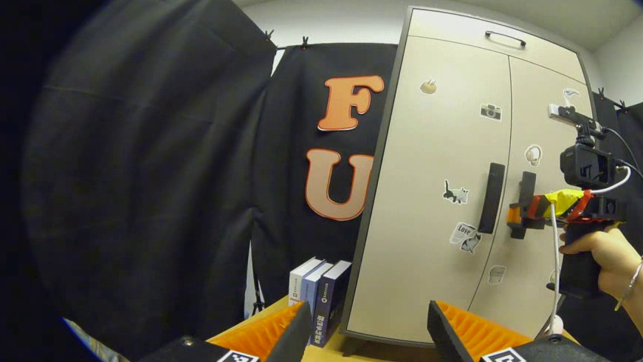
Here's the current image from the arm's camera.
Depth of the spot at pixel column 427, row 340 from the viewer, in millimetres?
Around 393 millimetres.
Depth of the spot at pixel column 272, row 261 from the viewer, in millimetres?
Around 1130 millimetres.
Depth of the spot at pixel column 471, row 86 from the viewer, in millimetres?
Around 396 millimetres.
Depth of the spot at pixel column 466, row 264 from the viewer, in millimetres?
Around 381 millimetres.
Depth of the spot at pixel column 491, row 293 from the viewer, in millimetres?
Around 349 millimetres.
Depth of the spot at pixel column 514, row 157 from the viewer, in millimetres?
Around 354 millimetres.
